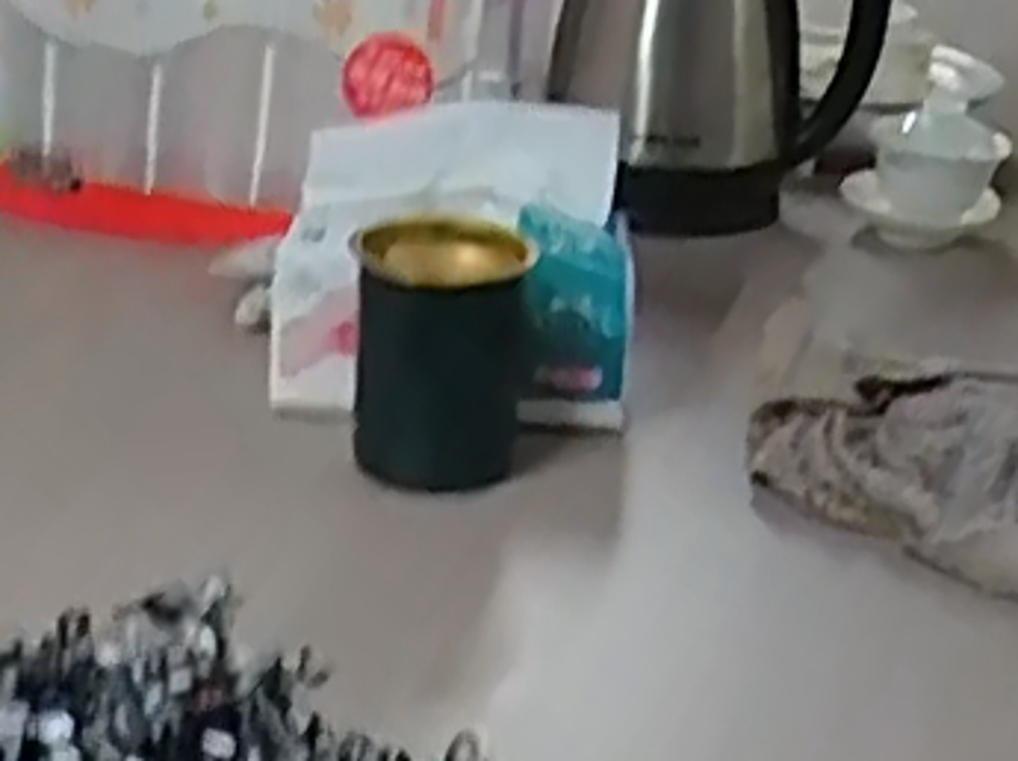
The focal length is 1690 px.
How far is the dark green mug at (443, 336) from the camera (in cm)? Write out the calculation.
Edges: (443, 215), (443, 491)
Real size ≈ 11.8 cm
Size in the image = 491 − 215 = 276 px
Depth = focal length × real size / size in the image = 1690 × 11.8 / 276 = 72.3 cm
